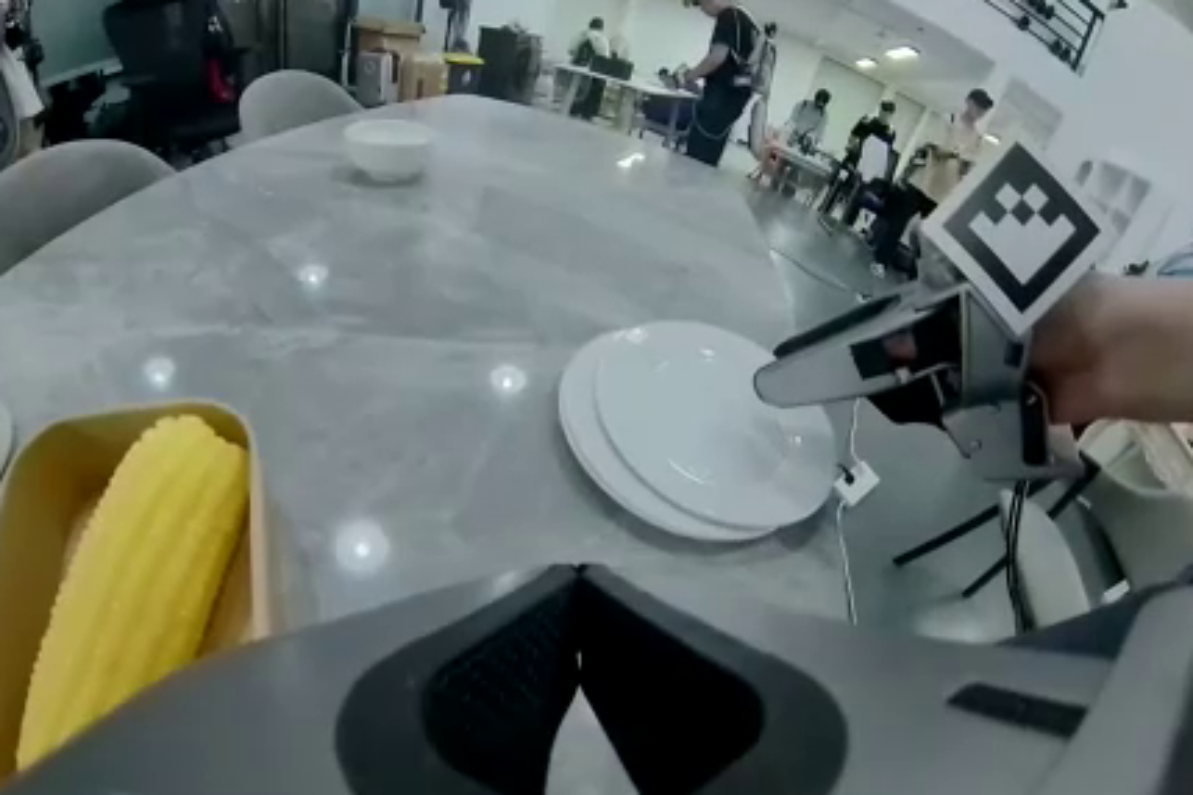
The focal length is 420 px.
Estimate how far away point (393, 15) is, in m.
3.09
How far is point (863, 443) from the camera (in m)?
1.43
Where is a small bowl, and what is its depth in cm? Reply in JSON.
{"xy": [387, 148], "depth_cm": 36.9}
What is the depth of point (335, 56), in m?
2.89
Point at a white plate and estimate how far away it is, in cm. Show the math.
Pixel: (679, 407)
Endpoints: (623, 331), (801, 518)
Size in pixels = √((801 - 623)² + (518 - 331)²) = 258 px
Actual size ≈ 15.7 cm
Depth = focal length · actual size / size in pixels = 420 · 15.7 / 258 = 25.6 cm
